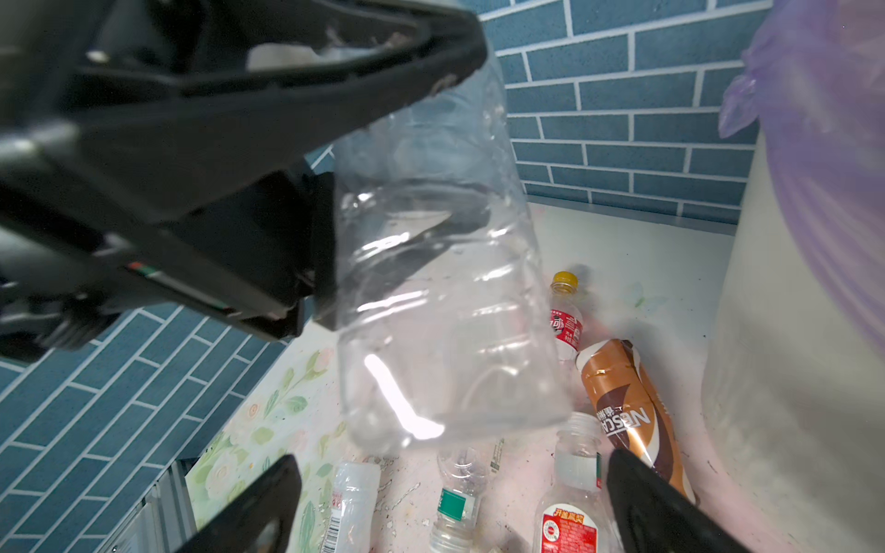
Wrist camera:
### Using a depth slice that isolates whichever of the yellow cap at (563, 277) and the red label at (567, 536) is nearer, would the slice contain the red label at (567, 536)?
yes

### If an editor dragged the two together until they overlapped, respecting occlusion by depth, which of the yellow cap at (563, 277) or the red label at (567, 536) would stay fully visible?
the red label

